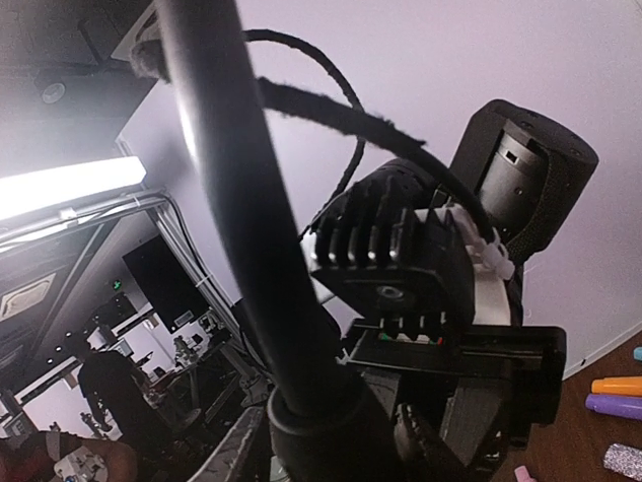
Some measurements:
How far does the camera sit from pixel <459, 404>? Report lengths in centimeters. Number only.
10.6
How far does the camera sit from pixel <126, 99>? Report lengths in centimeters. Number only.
216.1
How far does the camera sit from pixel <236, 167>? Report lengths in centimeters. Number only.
4.9
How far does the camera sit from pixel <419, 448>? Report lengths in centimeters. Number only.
6.6
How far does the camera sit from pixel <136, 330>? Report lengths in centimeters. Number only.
333.8
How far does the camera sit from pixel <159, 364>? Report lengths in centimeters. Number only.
314.7
